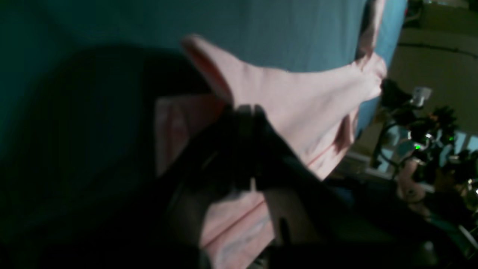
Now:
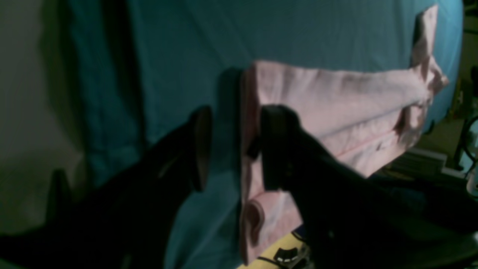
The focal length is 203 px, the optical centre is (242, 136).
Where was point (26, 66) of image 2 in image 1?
out of view
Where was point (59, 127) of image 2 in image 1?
out of view
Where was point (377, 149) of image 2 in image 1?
[323, 164]
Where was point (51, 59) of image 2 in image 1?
out of view
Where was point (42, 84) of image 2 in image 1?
out of view
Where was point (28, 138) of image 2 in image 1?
out of view
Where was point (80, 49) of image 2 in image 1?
out of view
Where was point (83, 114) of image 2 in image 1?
out of view
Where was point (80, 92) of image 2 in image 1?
out of view
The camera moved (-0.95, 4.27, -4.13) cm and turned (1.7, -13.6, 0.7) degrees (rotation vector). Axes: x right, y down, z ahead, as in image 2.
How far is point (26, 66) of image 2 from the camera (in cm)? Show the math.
Same point in image 1: out of view, so can't triangulate
Depth by eye: about 9.7 cm
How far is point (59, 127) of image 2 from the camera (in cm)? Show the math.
Same point in image 1: out of view, so can't triangulate
Depth by eye: about 11.0 cm
